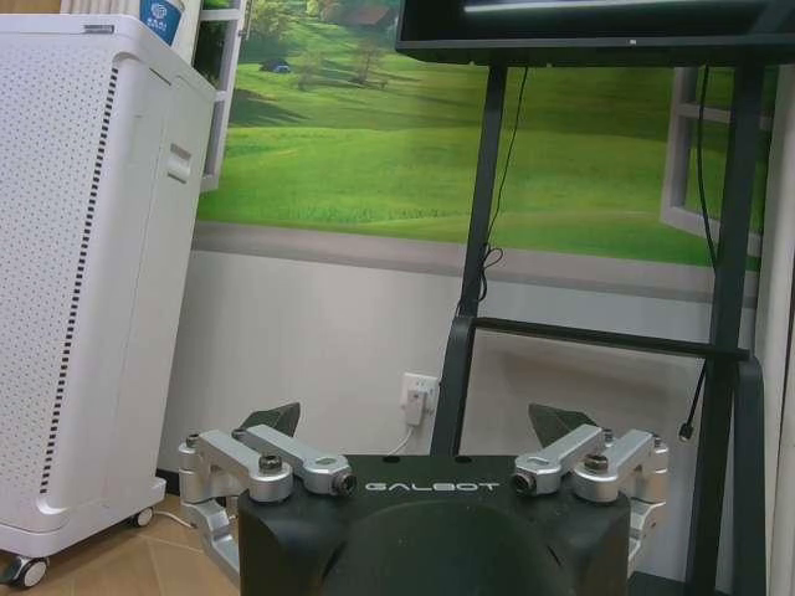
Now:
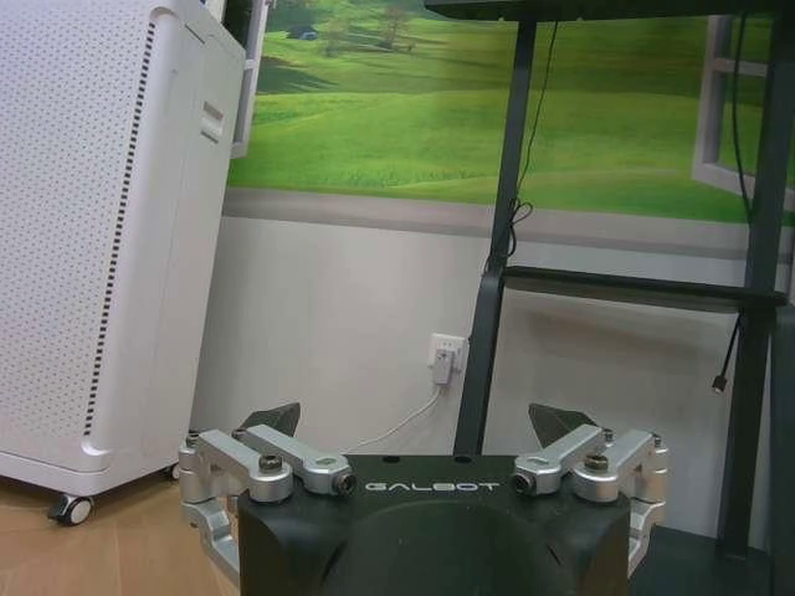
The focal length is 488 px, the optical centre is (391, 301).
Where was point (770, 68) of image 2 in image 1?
[733, 116]
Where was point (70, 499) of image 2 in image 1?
[23, 561]
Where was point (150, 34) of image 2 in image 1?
[113, 79]
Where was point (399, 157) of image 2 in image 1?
[372, 193]
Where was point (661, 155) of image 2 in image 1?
[630, 198]
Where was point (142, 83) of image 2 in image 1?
[104, 130]
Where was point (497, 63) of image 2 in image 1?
[469, 102]
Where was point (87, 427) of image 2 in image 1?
[43, 485]
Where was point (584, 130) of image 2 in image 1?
[555, 171]
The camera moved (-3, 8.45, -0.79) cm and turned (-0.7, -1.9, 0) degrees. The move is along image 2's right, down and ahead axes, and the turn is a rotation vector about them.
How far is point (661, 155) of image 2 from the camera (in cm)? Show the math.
Match in image 1: (630, 198)
Lens distortion: small
With the camera's turn undone = (630, 198) rotated by (0.7, 1.9, 0) degrees = (651, 190)
Disparity in y = 190 − 155 = 35 px
Pixels from centre = 190 − 301 = -111 px
Depth = (focal length × move down − pixels from centre × move ahead) / disparity = (488 × 8.45 − (-111) × (-0.79)) / 35 = (4123.6 − 87.69) / 35 = 4035.91 / 35 = 115.3 cm
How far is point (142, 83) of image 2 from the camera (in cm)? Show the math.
Match in image 1: (104, 130)
Lens distortion: small
With the camera's turn undone = (104, 130) rotated by (0.7, 1.9, 0) degrees = (124, 127)
Disparity in y = 127 − 83 = 44 px
Pixels from centre = 127 − 301 = -174 px
Depth = (focal length × move down − pixels from centre × move ahead) / disparity = (488 × 8.45 − (-174) × (-0.79)) / 44 = (4123.6 − 137.46) / 44 = 3986.14 / 44 = 90.6 cm
